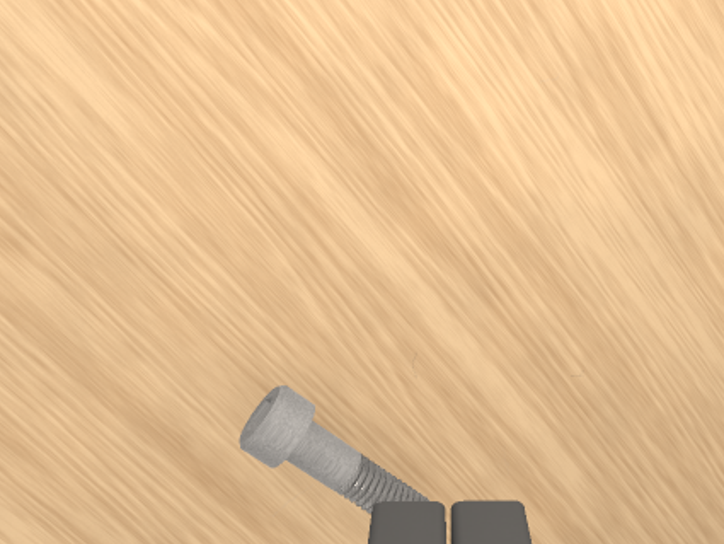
Operator: I need to know if the bolt seen at (317, 451) is closer than 0.2m to the camera.
Robot: No
Operator: So how far away from us is the surface at (86, 202) in this picture (m)? Digits only.
Robot: 0.263
Operator: So how far away from us is the surface at (123, 156) in this picture (m)? Digits only.
Robot: 0.264
Operator: Find the distance between the surface at (86, 202) and the bolt seen at (317, 451). (Unit: m) Digits only.
Robot: 0.134
Operator: So is the surface at (200, 416) further from the camera than 0.2m, would you say?
Robot: Yes
Operator: How far does the camera sit from the surface at (609, 456) (m)? Digits only.
Robot: 0.317
Operator: Is the gap between the camera and the surface at (522, 67) smaller than 0.1m?
Robot: No
